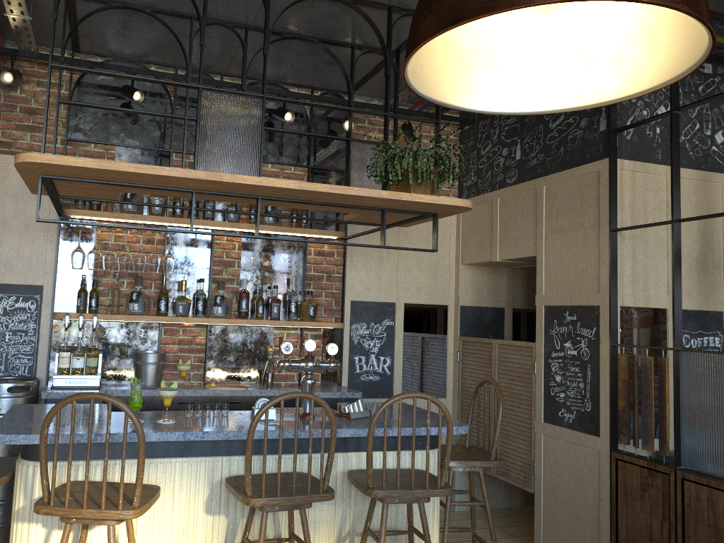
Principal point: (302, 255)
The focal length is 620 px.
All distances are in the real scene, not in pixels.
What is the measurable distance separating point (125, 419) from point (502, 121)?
3657 mm

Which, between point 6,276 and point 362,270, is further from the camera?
point 362,270

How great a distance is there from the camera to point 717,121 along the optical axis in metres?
4.02

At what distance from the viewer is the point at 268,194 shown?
3217mm

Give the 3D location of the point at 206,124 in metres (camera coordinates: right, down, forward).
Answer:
(-0.50, -0.68, 3.24)

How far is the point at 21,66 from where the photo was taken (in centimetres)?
434

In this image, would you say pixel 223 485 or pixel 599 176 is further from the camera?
pixel 599 176

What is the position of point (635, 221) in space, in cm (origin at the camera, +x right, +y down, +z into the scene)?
(200, -20, 374)

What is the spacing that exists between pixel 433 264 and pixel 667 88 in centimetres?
209

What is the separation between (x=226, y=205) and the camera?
4700 mm

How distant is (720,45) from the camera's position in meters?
3.95

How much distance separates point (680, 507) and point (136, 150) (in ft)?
13.0

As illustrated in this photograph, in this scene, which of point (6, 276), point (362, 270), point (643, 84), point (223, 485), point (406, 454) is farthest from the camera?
point (362, 270)

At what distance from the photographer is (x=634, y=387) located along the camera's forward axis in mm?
3429

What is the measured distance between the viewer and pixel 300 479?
9.61 ft

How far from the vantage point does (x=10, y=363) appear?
417cm

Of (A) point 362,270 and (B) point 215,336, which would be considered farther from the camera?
(A) point 362,270

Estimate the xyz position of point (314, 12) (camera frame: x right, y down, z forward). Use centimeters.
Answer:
(6, -145, 373)

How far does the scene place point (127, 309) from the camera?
14.1 ft

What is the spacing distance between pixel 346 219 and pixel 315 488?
1792 millimetres

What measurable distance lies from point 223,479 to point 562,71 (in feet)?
8.30

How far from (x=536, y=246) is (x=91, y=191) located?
291cm

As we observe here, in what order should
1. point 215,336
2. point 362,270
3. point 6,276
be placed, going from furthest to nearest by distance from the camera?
point 362,270, point 215,336, point 6,276
